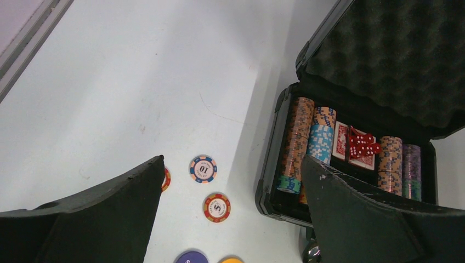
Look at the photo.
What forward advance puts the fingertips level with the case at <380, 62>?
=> About 22.9 cm, forward only.
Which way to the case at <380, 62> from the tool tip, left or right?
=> Right, judging by the image.
